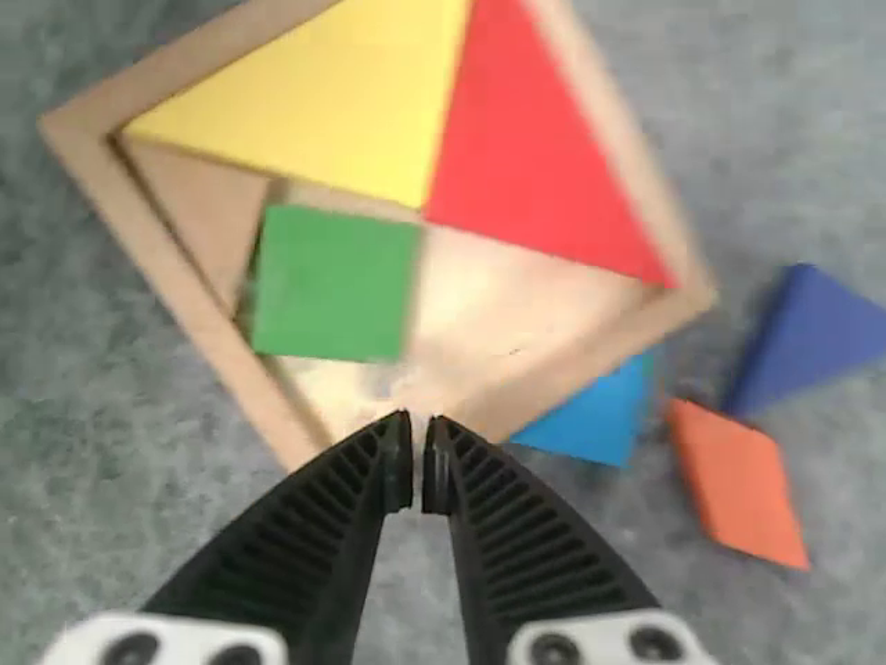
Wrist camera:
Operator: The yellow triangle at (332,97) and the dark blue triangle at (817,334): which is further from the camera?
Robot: The dark blue triangle, by depth.
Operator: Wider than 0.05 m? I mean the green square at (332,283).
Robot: No.
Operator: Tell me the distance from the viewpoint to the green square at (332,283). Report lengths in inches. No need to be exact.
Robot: The green square at (332,283) sits about 6 in away.
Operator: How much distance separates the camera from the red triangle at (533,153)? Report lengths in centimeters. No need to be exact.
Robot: I'd say 16 cm.
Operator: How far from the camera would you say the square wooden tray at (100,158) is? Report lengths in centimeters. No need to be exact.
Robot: About 14 cm.
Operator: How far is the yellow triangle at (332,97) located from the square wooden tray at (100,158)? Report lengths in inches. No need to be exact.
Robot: The distance is about 2 in.
